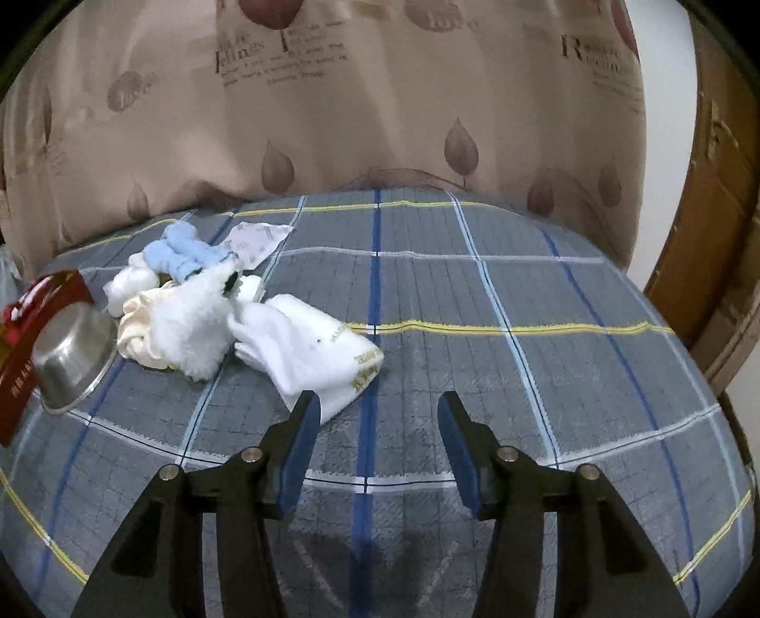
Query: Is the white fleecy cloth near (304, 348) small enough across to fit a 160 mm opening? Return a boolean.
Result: true
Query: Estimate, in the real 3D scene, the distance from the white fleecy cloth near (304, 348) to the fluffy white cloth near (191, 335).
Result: 71 mm
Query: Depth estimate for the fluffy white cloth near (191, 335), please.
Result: 145 mm
